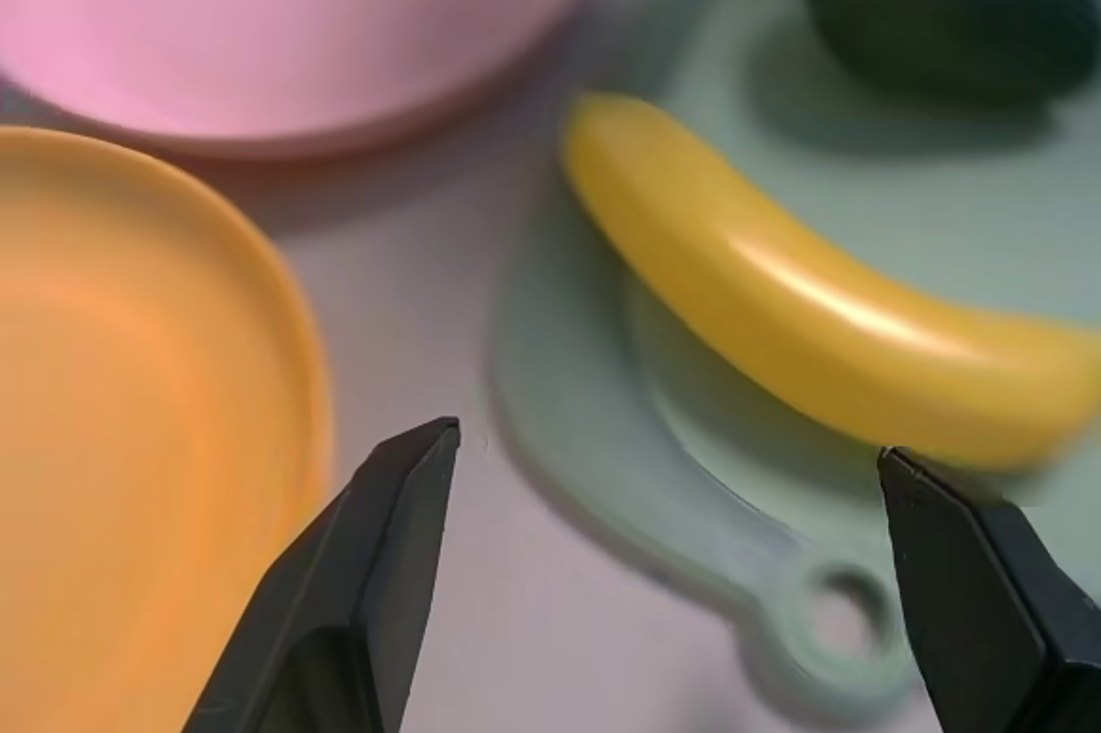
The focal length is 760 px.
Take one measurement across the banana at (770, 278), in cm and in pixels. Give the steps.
Real size ≈ 12.9 cm
Edges: (579, 196), (1097, 419)
Size in pixels = √((1097 - 579)² + (419 - 196)²) = 564 px
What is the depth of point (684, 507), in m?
0.18
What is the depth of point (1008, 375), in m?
0.16
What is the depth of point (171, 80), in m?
0.23
